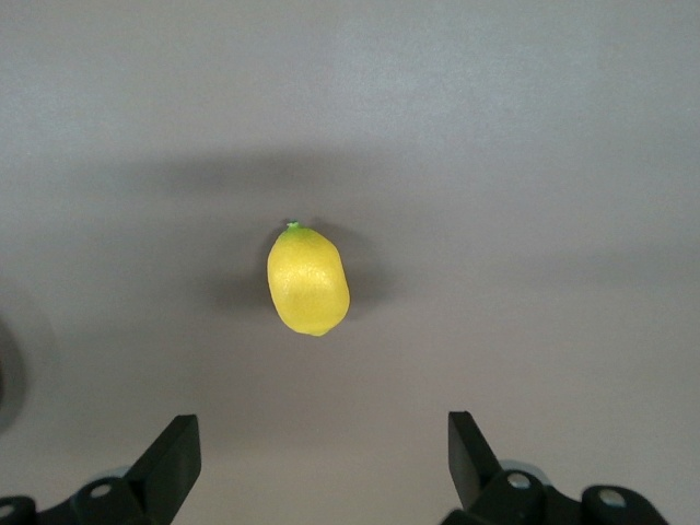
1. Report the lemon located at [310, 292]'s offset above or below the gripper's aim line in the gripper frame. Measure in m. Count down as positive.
-0.021
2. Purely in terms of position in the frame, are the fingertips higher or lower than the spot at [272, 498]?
higher
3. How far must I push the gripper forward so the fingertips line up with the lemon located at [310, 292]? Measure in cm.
15.2
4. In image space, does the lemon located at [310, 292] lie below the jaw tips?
no
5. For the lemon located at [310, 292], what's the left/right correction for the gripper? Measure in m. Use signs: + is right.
-0.019
